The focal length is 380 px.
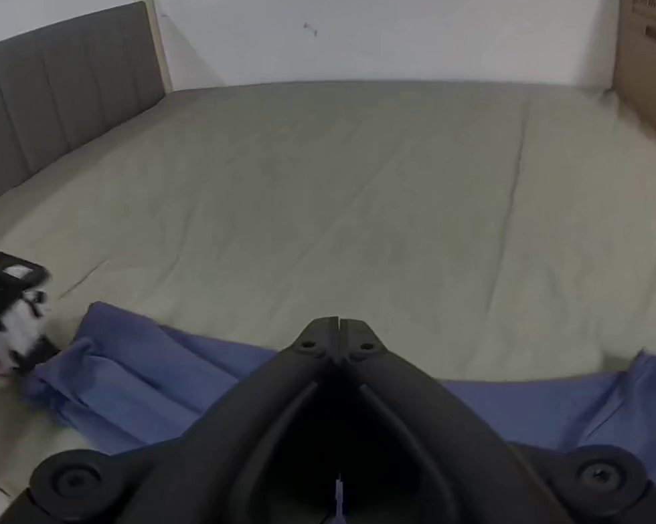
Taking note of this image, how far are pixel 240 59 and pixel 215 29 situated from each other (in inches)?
5.42

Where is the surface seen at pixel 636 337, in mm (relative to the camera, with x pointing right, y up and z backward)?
(297, -95, -296)

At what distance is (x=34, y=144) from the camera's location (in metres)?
0.764

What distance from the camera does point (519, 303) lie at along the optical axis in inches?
14.19

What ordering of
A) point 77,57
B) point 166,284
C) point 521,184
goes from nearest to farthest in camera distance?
point 166,284, point 521,184, point 77,57

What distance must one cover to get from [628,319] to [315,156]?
0.544 metres

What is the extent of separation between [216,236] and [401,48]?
81.0 centimetres

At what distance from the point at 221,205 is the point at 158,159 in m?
0.293

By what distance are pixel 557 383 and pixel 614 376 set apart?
5.5 centimetres

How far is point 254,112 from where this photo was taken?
89.8 centimetres

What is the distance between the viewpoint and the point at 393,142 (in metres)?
0.671

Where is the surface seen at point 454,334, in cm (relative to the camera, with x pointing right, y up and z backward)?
(11.7, -7.2, -34.8)

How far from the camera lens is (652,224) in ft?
1.309

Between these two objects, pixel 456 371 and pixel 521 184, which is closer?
pixel 456 371

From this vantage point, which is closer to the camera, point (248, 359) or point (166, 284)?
point (248, 359)

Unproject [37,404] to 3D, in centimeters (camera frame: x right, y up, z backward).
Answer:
(-29.4, -16.8, -31.1)

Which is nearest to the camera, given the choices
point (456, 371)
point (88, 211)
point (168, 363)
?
point (456, 371)

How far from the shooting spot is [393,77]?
101.9cm

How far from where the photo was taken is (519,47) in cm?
85.0

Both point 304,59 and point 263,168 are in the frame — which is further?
point 304,59

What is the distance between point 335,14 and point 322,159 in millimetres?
601

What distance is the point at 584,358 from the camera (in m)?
0.297

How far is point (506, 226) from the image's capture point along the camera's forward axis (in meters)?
0.452
